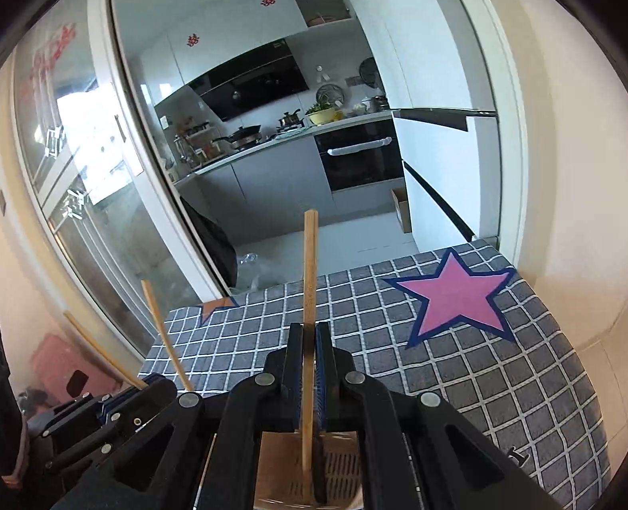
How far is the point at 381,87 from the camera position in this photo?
68.60 inches

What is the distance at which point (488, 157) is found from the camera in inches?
14.30

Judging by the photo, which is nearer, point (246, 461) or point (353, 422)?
point (246, 461)

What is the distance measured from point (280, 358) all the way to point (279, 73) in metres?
2.24

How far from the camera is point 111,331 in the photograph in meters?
0.76

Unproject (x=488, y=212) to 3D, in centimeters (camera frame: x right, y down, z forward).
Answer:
(37.3, -9.6, 42.4)

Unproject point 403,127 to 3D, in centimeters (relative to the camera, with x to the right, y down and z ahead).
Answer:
(39.7, -56.7, 93.0)

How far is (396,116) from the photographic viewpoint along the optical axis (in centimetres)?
99.4

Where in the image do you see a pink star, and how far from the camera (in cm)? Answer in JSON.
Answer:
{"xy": [457, 300], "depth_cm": 32.9}

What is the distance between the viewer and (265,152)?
1.70m

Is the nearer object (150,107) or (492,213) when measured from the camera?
(492,213)

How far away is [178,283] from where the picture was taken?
67.5cm

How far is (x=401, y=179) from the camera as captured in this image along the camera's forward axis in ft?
5.65

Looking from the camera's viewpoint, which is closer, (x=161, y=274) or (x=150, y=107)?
(x=161, y=274)

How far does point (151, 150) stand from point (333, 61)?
6.674 feet

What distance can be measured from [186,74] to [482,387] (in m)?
2.48

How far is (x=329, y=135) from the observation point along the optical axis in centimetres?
159.8

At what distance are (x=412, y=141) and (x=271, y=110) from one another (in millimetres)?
1562
